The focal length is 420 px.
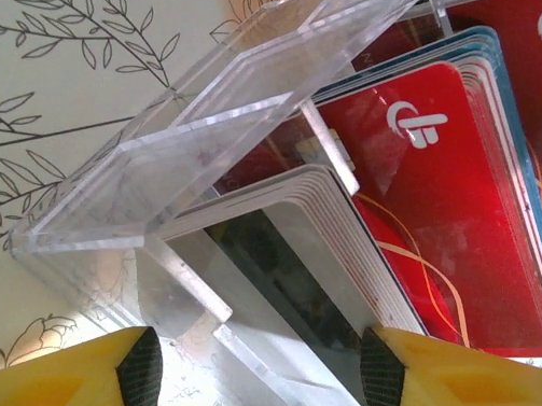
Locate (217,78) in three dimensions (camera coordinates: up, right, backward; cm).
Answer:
(3.1, -1.4, -10.4)

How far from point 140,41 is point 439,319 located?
0.348ft

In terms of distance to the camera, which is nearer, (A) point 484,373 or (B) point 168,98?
(A) point 484,373

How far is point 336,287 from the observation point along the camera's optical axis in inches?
3.42

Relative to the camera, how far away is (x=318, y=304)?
9.1 cm

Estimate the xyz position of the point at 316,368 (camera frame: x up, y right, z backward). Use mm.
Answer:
(-41, 11, -106)

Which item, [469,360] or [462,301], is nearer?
[469,360]

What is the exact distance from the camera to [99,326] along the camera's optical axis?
0.346ft

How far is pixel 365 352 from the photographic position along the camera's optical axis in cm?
9.1

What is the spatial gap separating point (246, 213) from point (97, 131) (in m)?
0.045

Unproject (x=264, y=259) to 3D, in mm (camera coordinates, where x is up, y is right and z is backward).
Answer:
(-11, -1, -86)

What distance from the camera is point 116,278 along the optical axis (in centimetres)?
10.2

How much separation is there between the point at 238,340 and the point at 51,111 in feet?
0.231

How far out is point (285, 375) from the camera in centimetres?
11.2

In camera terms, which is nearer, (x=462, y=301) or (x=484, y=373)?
(x=484, y=373)

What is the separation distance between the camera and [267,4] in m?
0.122

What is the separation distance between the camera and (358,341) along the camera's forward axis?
9.6 centimetres

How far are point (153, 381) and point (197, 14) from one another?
90 millimetres

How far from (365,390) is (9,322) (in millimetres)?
81

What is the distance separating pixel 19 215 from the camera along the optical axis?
0.090 m

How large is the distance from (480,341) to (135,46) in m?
0.118
